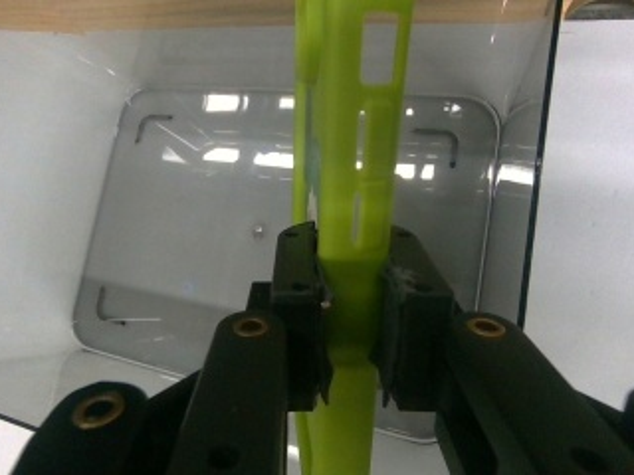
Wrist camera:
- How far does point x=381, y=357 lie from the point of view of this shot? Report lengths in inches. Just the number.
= 3.4
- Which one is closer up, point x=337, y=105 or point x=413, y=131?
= point x=337, y=105
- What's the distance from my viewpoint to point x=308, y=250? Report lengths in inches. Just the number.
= 3.7
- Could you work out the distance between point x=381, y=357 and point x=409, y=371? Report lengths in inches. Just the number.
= 0.4
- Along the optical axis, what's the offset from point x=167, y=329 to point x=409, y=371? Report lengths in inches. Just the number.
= -6.3
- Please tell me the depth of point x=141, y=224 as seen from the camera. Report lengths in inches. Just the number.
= 10.0
